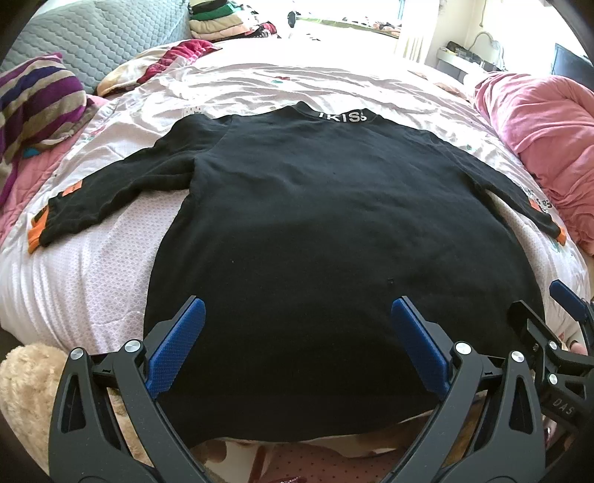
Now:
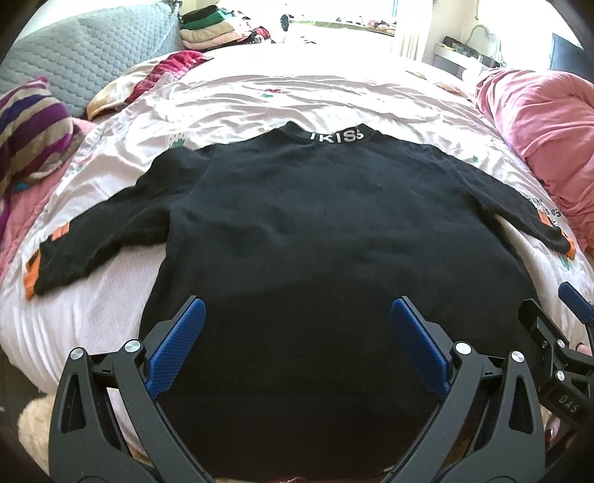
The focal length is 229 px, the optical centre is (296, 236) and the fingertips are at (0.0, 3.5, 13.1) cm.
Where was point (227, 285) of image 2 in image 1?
[245, 220]
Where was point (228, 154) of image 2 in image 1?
[244, 124]
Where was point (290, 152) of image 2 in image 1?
[301, 126]
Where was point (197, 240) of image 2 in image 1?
[219, 184]
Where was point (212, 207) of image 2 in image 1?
[232, 161]
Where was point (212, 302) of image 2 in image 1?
[231, 234]
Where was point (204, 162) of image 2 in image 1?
[222, 128]
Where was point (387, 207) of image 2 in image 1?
[389, 173]
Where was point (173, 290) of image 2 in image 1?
[194, 223]
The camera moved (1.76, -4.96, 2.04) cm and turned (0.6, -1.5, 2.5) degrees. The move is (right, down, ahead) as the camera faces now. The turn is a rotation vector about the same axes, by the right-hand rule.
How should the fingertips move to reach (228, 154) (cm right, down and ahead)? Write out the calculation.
Same point in image 1: (244, 124)
Lens distortion: too large to triangulate
Depth: about 29.0 cm
Right of the camera: about -9.3 cm
Down from the camera: about -11.2 cm
From the fingertips = (right, down, depth) - fingertips = (-9.3, -11.2, 29.0) - (0.0, 3.5, 13.1) = (-9.3, -14.7, 15.9) cm
Between the fingers? no
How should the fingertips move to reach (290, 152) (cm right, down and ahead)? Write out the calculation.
Same point in image 1: (301, 126)
Lens distortion: too large to triangulate
Depth: about 30.2 cm
Right of the camera: about -0.9 cm
Down from the camera: about -11.6 cm
From the fingertips = (right, down, depth) - fingertips = (-0.9, -11.6, 30.2) - (0.0, 3.5, 13.1) = (-0.9, -15.1, 17.1) cm
Between the fingers? no
